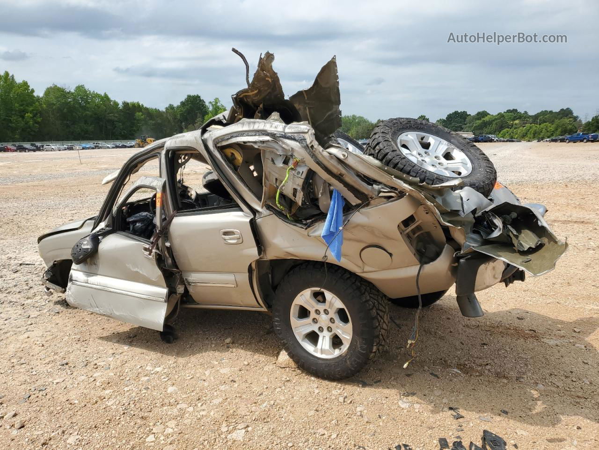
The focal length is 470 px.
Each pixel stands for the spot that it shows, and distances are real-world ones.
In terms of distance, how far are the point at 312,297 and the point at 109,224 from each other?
2.43 m

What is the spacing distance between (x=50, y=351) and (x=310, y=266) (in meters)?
2.75

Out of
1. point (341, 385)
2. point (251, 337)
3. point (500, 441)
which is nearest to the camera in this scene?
point (500, 441)

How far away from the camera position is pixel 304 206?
3.94m

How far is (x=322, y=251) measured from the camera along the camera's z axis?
3666mm

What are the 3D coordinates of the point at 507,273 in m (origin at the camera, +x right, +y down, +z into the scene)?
(1.67, 0.39, 3.78)

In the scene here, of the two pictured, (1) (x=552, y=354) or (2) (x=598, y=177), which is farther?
(2) (x=598, y=177)

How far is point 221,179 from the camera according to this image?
4.10m

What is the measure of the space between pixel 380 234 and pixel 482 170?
1477 millimetres

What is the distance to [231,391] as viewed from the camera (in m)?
3.78

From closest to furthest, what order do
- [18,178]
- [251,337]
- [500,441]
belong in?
[500,441] → [251,337] → [18,178]

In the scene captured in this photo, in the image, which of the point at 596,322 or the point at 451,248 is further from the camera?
the point at 596,322

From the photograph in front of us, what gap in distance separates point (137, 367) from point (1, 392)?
3.50 ft

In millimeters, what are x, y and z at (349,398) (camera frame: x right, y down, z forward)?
(383, 1321, 3588)

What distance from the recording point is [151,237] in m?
4.59

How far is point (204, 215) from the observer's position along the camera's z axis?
4.20m

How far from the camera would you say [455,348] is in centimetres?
436

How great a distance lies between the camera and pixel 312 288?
3.74 metres

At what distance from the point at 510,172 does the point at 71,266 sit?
17698mm

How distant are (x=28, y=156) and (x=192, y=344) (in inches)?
1926

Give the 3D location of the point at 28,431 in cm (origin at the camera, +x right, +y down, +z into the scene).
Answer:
(-194, 147, 337)

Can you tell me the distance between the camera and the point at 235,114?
4332 mm

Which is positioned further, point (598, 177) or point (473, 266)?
point (598, 177)
